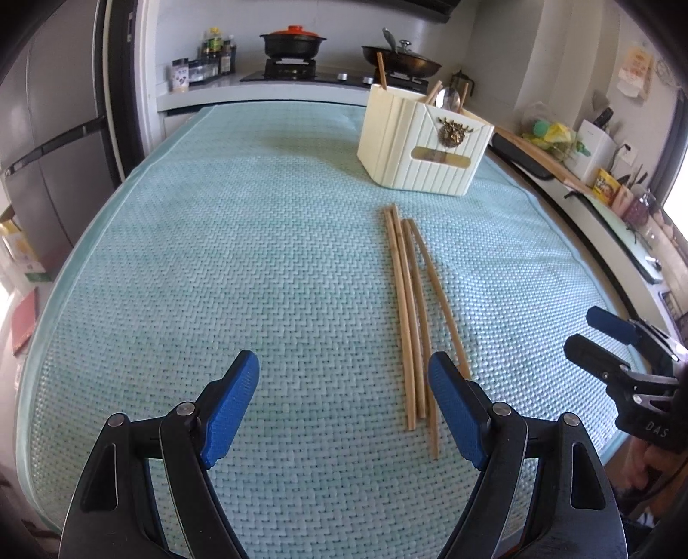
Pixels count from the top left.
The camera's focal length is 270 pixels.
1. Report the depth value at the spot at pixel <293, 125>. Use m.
About 0.460 m.
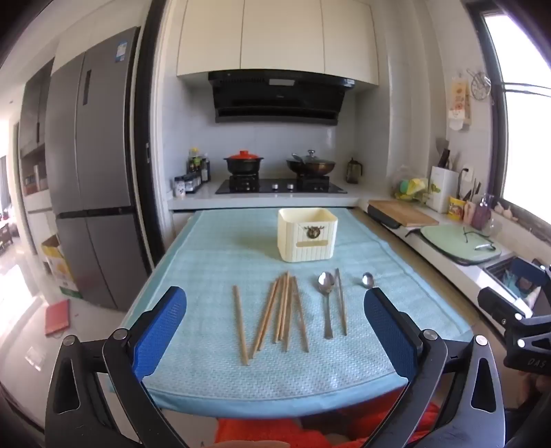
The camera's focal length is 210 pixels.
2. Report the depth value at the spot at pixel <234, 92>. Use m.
About 1.143 m.
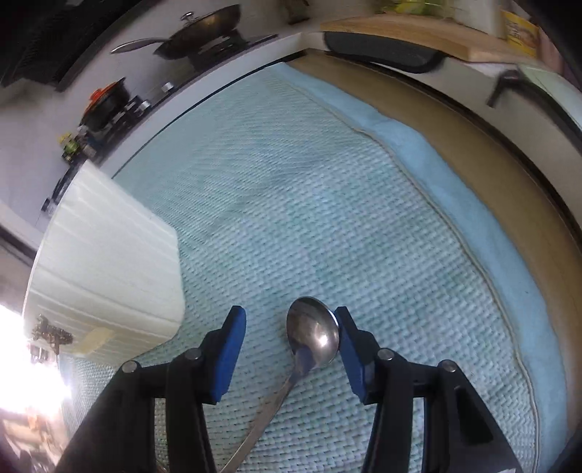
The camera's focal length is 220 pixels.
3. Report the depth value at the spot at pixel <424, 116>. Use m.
About 0.152 m.
